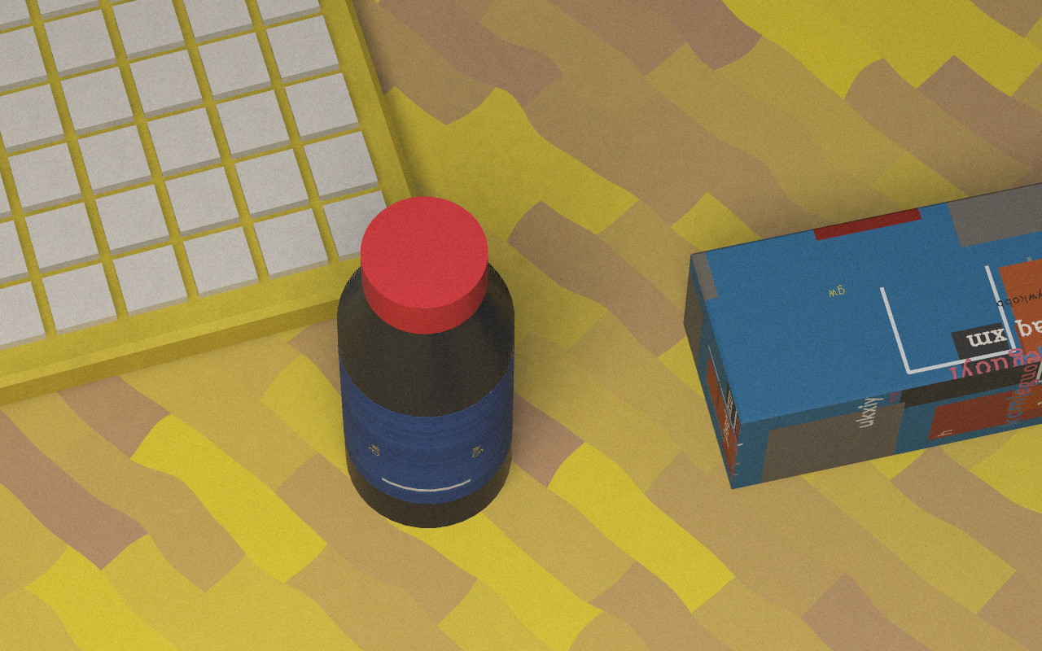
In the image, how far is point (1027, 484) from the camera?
0.990 meters

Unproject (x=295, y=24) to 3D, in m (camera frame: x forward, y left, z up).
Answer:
(1.032, 0.061, 0.081)

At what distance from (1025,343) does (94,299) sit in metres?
0.240

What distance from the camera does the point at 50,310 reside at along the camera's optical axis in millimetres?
992

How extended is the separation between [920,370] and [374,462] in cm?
13.9

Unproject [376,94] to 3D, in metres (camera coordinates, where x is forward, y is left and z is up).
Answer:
(1.026, 0.039, 0.062)

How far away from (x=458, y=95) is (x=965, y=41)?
0.141 metres

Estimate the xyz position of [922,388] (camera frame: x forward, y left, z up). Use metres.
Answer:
(0.960, -0.101, -0.016)

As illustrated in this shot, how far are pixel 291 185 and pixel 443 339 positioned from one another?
0.394 ft

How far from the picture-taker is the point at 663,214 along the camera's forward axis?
3.365 ft

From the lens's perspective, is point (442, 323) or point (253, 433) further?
point (253, 433)

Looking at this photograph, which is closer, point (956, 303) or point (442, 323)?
point (442, 323)

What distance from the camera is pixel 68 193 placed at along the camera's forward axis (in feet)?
3.304

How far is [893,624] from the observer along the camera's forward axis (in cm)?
97.1

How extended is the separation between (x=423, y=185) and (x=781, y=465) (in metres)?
0.128

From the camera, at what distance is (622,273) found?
3.338 ft

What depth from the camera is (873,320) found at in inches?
38.04

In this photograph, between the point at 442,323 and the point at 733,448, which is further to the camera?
the point at 733,448

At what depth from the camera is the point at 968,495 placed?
0.988m

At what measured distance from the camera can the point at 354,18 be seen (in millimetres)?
1038

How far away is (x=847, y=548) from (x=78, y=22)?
0.252 meters
